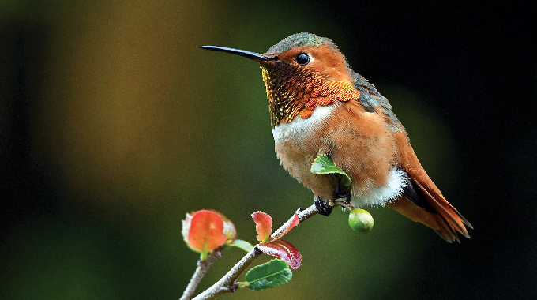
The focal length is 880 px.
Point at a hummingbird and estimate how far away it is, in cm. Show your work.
Location: (345, 134)
Endpoints: (222, 46), (452, 241)
Size in the image = √((452 − 222)² + (241 − 46)²) = 302 px
Physical size ≈ 6.6 cm
Distance = focal length × physical size ÷ size in the image = 880 × 6.6 ÷ 302 = 19.2 cm
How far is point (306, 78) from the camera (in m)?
0.186
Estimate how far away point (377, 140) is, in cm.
19.4
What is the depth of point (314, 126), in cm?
18.9
